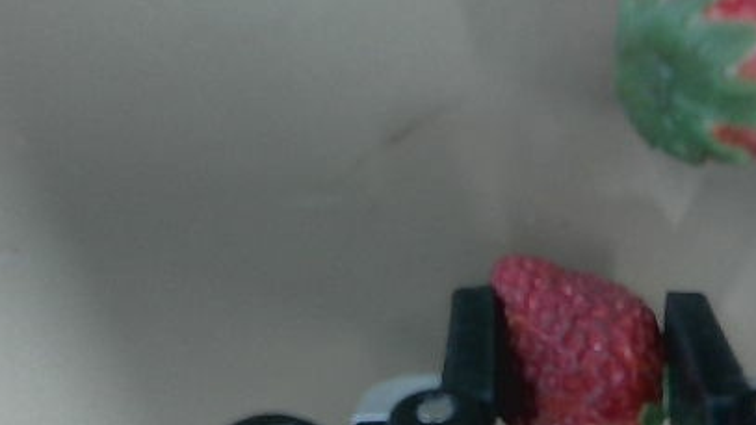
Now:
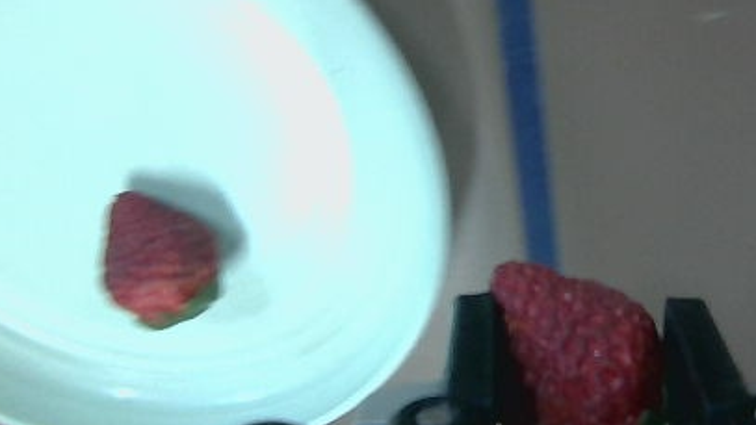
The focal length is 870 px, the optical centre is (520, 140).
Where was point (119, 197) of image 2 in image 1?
out of view
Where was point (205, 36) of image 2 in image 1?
out of view
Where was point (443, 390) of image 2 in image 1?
on the gripper
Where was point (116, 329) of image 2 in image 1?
out of view
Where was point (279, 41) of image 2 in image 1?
out of view
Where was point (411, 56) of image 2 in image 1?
out of view
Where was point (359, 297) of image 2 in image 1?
out of view
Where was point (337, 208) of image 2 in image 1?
out of view
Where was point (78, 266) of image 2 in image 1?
out of view
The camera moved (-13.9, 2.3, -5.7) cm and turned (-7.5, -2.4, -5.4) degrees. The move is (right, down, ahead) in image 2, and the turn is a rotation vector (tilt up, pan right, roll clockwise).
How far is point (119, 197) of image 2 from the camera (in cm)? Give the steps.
Same point in image 1: out of view, so can't triangulate
Depth ≈ 24.3 cm
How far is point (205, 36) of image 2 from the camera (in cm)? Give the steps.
Same point in image 1: out of view, so can't triangulate
Depth ≈ 22.1 cm
